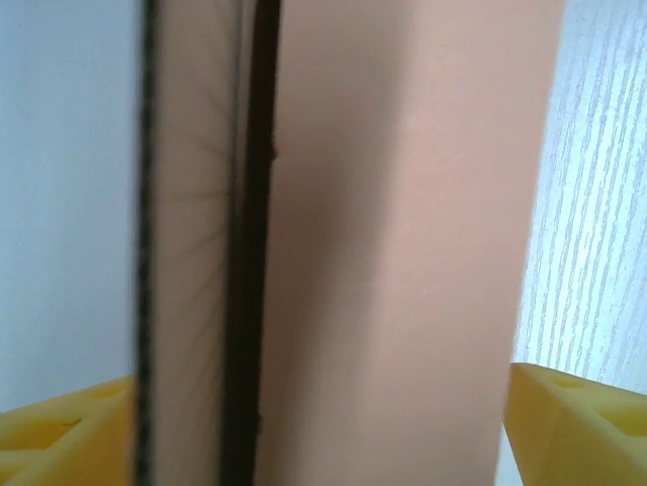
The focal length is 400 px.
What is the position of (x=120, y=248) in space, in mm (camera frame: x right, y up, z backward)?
(-92, -3, -181)

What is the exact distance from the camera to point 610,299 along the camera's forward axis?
14.9 centimetres

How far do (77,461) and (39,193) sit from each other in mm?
165

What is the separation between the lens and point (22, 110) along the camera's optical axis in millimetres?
182

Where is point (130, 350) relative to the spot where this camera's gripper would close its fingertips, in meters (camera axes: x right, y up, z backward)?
(-0.091, -0.016, -0.093)

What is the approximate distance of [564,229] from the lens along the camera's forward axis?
14.9 centimetres

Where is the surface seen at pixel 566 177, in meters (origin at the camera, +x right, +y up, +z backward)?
(0.092, 0.024, -0.147)

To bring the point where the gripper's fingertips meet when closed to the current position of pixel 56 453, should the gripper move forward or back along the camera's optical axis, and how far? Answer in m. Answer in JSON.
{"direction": "back", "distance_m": 0.032}

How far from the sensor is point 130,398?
80 mm

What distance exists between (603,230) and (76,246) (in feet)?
0.736

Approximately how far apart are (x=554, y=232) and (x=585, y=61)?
0.205ft

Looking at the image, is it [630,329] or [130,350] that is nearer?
[630,329]

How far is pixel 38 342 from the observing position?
0.195 meters

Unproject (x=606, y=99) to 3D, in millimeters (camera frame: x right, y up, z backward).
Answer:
(103, 52, -142)

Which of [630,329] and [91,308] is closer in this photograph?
[630,329]

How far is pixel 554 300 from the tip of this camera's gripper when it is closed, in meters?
0.108

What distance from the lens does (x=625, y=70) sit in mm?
140

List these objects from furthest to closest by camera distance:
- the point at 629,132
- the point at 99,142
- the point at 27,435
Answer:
the point at 99,142, the point at 629,132, the point at 27,435

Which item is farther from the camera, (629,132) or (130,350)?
(130,350)

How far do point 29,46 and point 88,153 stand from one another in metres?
0.055

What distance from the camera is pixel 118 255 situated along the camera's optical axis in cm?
18.2

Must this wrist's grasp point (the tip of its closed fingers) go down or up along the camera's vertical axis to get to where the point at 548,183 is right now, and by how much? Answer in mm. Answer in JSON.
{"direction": "up", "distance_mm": 57}

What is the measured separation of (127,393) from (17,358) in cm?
16.6

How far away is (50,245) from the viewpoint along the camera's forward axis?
188mm

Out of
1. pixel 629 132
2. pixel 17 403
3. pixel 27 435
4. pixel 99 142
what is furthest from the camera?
pixel 17 403

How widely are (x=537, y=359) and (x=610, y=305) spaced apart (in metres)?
0.034

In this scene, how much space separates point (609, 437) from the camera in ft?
0.198
